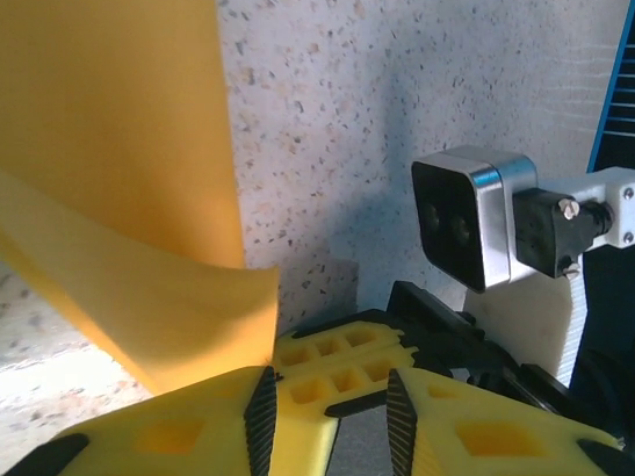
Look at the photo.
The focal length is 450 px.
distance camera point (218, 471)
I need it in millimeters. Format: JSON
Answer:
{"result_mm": 56}
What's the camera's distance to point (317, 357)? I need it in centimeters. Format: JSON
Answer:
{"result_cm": 15.2}
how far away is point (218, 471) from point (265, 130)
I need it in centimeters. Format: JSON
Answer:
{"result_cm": 10.1}
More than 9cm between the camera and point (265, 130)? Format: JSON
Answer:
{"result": true}
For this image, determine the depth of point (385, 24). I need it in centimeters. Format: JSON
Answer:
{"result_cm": 16.8}
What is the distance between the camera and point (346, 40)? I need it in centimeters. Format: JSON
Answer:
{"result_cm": 15.4}
